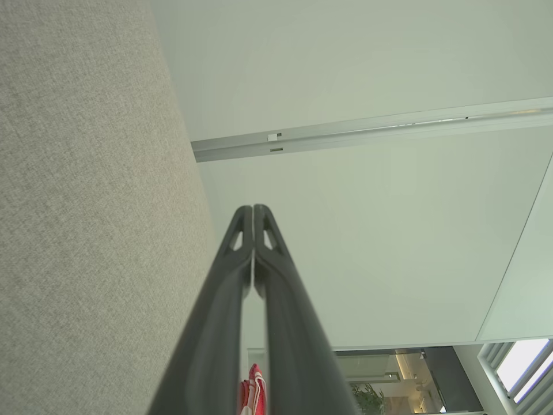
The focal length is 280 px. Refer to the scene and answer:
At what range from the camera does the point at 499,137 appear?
0.736 metres

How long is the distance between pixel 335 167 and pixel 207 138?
14.13 inches

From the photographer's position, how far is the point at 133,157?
0.790ft

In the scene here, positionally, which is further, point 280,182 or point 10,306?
point 280,182

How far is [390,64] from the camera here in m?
0.639

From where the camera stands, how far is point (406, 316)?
1.088 meters

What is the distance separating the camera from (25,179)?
137mm

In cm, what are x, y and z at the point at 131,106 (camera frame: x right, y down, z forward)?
(-13.5, -9.5, 24.2)

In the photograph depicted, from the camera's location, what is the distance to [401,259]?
0.936 metres

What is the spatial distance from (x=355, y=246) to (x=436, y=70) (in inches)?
20.50

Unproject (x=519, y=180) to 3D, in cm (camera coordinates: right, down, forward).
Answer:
(64.9, -7.4, 79.5)

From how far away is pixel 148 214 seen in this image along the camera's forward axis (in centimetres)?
26.1

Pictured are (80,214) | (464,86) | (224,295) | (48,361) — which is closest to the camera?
(224,295)

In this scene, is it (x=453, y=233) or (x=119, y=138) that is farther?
(x=453, y=233)

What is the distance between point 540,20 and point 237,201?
833 mm

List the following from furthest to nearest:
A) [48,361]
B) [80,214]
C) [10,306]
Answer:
[80,214] > [48,361] > [10,306]

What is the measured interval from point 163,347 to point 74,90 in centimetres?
24.6

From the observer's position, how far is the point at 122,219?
221 mm

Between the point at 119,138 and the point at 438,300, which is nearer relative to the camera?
the point at 119,138

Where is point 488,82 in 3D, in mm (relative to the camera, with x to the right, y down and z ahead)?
(490, -290, 670)

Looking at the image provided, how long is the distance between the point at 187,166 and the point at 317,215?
0.553m

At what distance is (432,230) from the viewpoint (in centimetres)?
86.7

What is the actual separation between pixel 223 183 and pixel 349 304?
644mm
